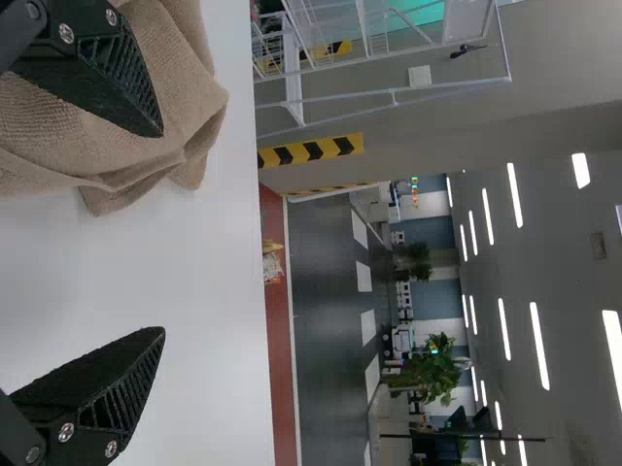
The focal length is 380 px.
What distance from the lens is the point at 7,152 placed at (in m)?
0.192

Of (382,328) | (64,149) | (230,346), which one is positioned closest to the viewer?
(64,149)

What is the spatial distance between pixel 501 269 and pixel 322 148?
6.435m

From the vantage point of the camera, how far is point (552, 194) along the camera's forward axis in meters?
4.545

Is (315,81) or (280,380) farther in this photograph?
(280,380)

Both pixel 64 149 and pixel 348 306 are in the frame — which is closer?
pixel 64 149

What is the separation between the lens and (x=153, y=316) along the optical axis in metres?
0.320

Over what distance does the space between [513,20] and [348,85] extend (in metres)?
0.960

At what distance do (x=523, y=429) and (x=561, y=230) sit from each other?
4497 millimetres

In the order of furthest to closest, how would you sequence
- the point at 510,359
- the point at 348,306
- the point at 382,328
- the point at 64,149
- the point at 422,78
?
the point at 382,328
the point at 510,359
the point at 348,306
the point at 422,78
the point at 64,149

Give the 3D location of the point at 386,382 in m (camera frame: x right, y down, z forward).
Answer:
(1.547, 3.314, 8.328)

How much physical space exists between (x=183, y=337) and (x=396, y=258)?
1115.5 centimetres

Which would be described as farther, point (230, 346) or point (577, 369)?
point (577, 369)

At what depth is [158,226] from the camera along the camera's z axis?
0.341 m

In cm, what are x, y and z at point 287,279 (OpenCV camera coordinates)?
(-23.0, 39.7, 313.6)

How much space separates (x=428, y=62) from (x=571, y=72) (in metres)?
0.732

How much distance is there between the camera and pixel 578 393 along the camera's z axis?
4.374 m

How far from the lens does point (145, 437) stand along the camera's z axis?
0.965 feet

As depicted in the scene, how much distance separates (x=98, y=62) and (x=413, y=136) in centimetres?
219.4

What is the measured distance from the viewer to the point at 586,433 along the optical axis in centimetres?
426.5

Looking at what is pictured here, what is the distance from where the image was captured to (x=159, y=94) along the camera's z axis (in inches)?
10.83

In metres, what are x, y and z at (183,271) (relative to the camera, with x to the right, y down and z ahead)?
(-0.128, 0.039, 0.370)

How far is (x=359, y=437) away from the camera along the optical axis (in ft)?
17.071
